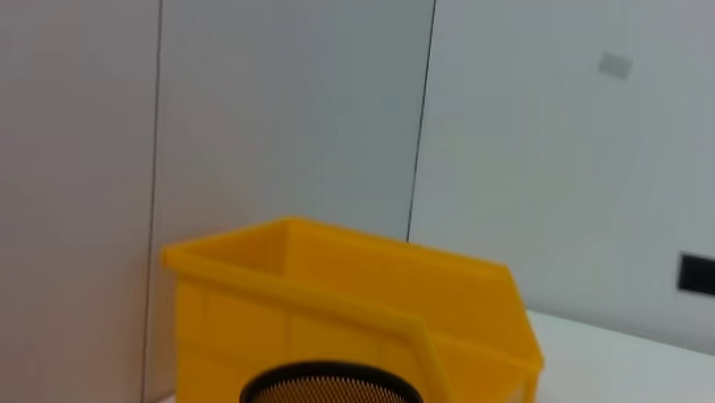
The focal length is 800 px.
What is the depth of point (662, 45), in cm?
77.1
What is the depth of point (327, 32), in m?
0.673
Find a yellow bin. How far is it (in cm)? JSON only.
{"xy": [288, 291], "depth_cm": 46.3}
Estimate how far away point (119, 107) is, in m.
0.482
